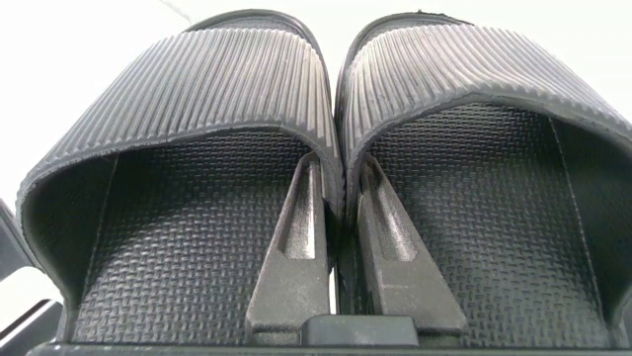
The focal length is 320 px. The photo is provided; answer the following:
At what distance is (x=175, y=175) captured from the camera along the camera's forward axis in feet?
0.413

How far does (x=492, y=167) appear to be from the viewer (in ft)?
0.410

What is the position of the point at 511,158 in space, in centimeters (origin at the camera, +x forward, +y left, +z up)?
(12.5, -7.6, 0.7)

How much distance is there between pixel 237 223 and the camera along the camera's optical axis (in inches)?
4.45

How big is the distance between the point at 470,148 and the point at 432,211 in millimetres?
33

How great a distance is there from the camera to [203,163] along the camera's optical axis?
0.128 meters

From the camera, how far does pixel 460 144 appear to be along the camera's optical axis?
0.128m

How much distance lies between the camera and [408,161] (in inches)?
4.92

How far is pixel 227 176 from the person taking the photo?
0.413ft

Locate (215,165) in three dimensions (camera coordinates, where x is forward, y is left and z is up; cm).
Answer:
(12.7, 3.9, 0.5)

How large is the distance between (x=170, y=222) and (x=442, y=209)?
0.097 m

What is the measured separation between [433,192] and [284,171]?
5.6 cm

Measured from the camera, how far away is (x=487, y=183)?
0.122m

